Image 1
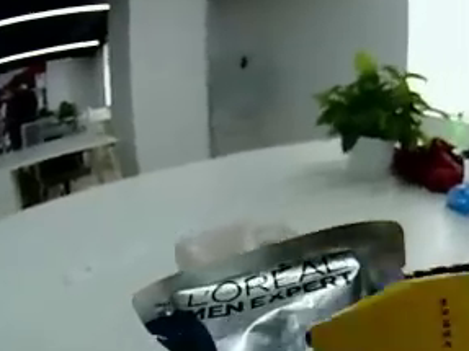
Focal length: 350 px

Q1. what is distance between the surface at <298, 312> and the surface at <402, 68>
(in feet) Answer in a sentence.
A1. The 3D distance between the surface at <298, 312> and the surface at <402, 68> comes to 8.3 feet.

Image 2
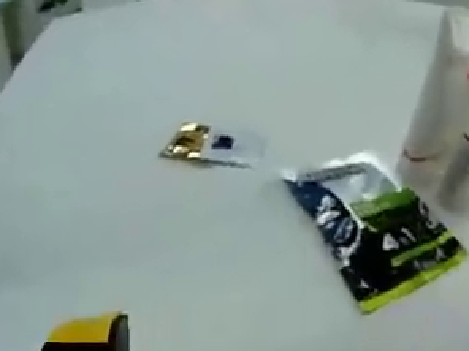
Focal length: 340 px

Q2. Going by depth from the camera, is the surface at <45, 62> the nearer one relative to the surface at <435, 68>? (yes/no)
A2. no

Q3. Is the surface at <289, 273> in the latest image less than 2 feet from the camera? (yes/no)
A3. yes

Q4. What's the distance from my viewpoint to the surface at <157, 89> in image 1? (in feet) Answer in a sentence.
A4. Seen from the camera, the surface at <157, 89> in image 1 lies at a depth of 9.0 feet.

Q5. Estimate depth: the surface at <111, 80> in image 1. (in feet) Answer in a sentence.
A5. The distance between the lens and the surface at <111, 80> in image 1 is 9.4 feet.

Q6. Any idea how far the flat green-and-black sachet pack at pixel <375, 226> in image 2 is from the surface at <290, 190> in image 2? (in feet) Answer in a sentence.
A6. As the crow flies, the flat green-and-black sachet pack at pixel <375, 226> in image 2 to the surface at <290, 190> in image 2 is 0.3 feet.

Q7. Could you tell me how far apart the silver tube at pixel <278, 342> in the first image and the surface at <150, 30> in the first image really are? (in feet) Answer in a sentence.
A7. The silver tube at pixel <278, 342> in the first image and the surface at <150, 30> in the first image sit about 9.4 feet from each other.

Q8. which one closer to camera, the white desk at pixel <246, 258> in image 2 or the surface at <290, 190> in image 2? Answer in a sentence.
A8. In the comparison between the white desk at pixel <246, 258> in image 2 and the surface at <290, 190> in image 2, the closer to the camera is the white desk at pixel <246, 258> in image 2.

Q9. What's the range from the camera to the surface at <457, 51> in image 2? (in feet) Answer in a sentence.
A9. The surface at <457, 51> in image 2 appears at a camera distance of 0.7 feet.

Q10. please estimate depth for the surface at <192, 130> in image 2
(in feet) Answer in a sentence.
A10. Looking through the camera, the surface at <192, 130> in image 2 is about 1.3 feet away.

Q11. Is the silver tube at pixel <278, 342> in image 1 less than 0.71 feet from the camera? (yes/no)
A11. yes

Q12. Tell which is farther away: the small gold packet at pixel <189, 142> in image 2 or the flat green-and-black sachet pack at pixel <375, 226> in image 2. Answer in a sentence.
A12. Of the two, the small gold packet at pixel <189, 142> in image 2 and the flat green-and-black sachet pack at pixel <375, 226> in image 2, the farther is the small gold packet.

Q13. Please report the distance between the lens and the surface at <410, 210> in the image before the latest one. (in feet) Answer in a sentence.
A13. The camera is separated from the surface at <410, 210> in the image before the latest one by 2.4 feet.

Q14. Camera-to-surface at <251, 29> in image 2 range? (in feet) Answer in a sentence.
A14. The camera sees the surface at <251, 29> in image 2 at a depth of 2.3 feet.

